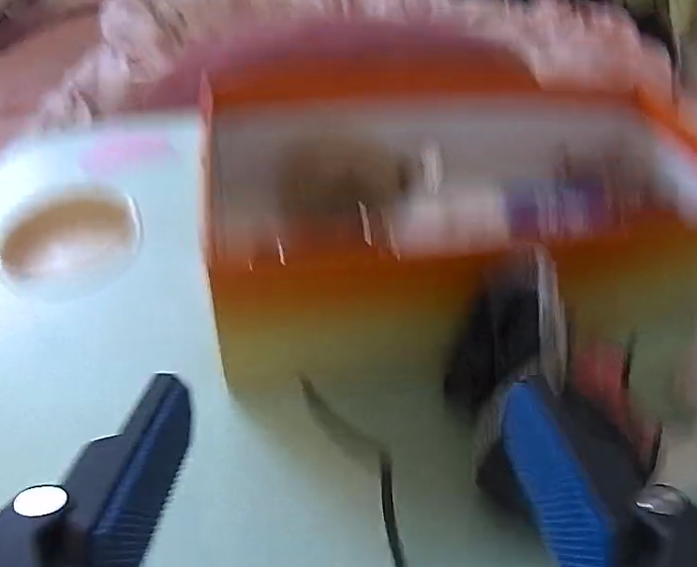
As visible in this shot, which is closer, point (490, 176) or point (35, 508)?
point (35, 508)

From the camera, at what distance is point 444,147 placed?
0.946ft

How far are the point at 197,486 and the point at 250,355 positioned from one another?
0.05m

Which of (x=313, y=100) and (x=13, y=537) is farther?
(x=313, y=100)

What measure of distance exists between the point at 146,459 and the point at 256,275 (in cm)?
8.6

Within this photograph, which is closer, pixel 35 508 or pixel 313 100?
pixel 35 508

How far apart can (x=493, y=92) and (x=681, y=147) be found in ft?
0.35

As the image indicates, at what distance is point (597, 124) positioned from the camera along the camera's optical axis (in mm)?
295

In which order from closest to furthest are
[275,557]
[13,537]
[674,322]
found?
[13,537], [275,557], [674,322]

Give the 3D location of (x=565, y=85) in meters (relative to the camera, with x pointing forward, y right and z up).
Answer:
(0.282, 0.118, 0.106)

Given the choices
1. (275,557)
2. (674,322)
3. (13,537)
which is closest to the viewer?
(13,537)

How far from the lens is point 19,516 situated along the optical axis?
0.221 ft

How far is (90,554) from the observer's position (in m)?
0.07

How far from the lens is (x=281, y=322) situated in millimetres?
186

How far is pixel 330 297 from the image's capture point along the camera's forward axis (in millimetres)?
181

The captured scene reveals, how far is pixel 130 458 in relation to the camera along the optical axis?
85 mm

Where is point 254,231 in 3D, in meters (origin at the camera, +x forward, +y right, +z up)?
(0.267, -0.044, 0.024)

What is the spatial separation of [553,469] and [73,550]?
7.5 cm

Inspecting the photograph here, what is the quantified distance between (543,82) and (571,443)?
9.59 inches

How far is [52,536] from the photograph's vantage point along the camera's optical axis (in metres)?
0.07

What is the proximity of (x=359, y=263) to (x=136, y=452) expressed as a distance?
99mm

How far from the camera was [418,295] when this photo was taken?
18.8 centimetres

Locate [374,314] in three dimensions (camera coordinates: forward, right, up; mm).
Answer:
(191, 9, -10)
